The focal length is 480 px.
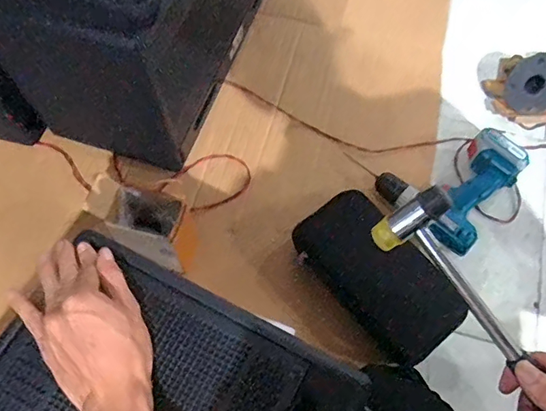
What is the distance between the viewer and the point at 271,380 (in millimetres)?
399

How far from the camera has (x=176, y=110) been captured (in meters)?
0.801

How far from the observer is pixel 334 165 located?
82.1 cm

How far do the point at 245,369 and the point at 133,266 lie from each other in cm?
13.7

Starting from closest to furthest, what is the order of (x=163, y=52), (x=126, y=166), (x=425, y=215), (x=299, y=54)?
(x=425, y=215), (x=163, y=52), (x=126, y=166), (x=299, y=54)

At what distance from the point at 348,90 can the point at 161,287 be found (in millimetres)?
598

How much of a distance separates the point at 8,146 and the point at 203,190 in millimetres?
334

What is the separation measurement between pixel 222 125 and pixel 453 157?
16.36 inches

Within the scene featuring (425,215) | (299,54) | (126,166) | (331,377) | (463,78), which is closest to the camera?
(425,215)

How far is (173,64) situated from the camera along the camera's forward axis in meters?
0.777

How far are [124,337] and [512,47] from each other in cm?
111.1

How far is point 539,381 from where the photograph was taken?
1.073 ft

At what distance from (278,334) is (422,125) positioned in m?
0.566

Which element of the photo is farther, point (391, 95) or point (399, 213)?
point (391, 95)

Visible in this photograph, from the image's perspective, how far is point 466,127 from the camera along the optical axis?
0.850 metres

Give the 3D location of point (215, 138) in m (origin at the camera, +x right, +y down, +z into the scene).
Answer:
(-0.101, -0.118, 0.846)

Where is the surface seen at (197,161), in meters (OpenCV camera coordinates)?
(-0.131, -0.075, 0.828)

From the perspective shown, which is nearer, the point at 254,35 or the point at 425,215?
the point at 425,215

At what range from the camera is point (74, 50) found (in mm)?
732

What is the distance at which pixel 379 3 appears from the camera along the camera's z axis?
95.8 cm

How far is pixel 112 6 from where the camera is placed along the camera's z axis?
708mm

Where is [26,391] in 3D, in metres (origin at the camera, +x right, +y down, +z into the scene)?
(-0.204, 0.154, 0.396)

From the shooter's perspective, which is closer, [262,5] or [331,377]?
[331,377]
